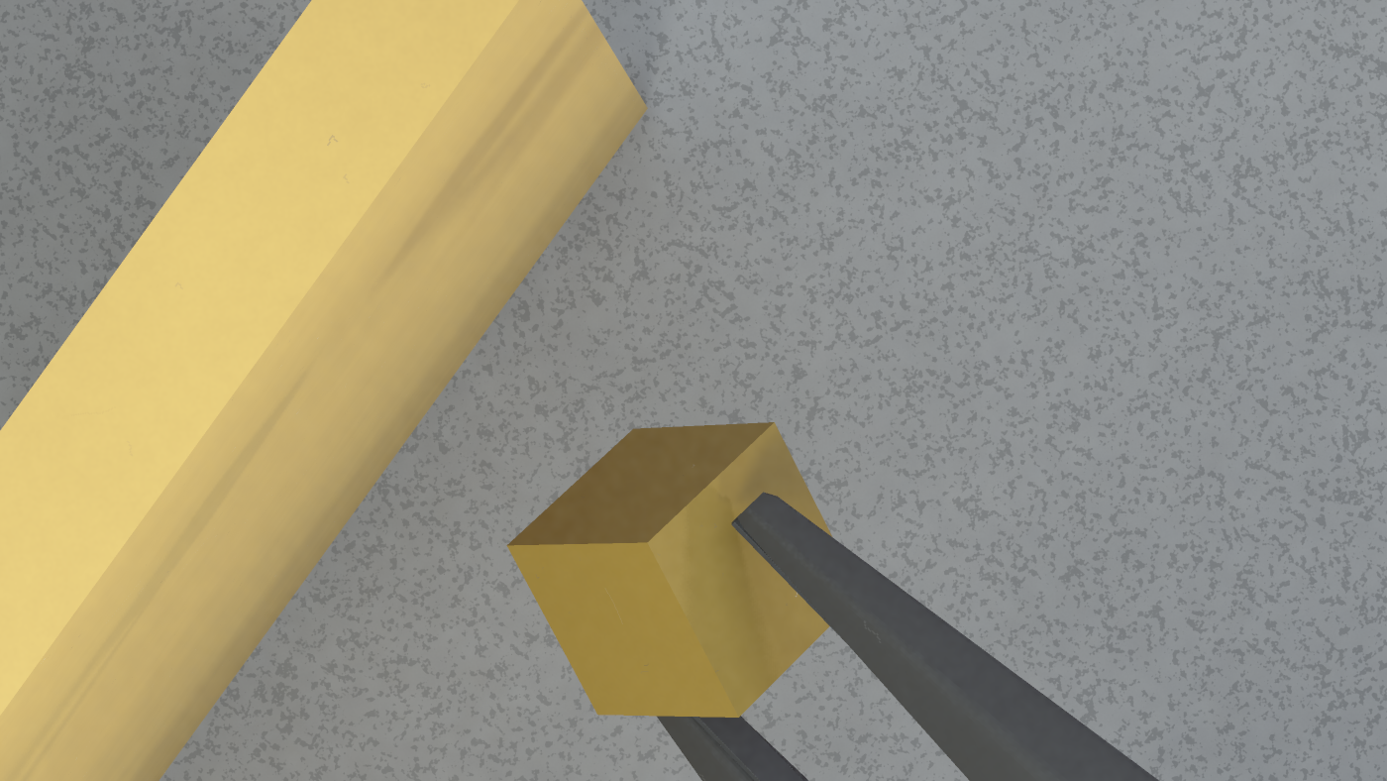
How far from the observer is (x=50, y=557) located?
572 mm

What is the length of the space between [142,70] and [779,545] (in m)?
1.031

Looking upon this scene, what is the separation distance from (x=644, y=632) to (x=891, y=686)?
0.120ft

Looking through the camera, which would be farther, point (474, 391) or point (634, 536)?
point (474, 391)

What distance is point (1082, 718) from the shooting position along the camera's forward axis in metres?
1.671

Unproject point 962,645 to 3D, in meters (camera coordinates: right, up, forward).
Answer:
(0.037, -0.035, 0.657)

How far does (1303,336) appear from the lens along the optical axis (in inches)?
65.58

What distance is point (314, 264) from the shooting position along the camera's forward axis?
0.571m

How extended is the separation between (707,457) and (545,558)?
0.089ft

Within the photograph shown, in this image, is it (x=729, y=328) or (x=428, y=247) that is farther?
(x=729, y=328)

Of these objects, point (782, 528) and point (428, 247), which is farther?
point (428, 247)

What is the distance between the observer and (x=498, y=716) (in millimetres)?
1672

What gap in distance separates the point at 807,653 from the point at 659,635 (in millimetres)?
1003

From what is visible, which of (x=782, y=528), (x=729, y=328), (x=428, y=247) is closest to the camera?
(x=782, y=528)

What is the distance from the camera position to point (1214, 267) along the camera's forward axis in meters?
1.665

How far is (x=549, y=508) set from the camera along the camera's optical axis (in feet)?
2.249

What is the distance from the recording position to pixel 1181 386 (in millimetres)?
1666

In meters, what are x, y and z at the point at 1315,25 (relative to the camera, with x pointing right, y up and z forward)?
(0.217, 0.127, 1.661)

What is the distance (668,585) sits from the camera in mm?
661

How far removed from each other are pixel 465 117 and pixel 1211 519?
106.1cm

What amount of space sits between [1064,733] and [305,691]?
1037 mm

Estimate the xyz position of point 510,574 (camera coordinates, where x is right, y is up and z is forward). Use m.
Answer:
(-0.064, -0.064, 1.669)

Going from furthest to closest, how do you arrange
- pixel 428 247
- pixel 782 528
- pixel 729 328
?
pixel 729 328 → pixel 428 247 → pixel 782 528
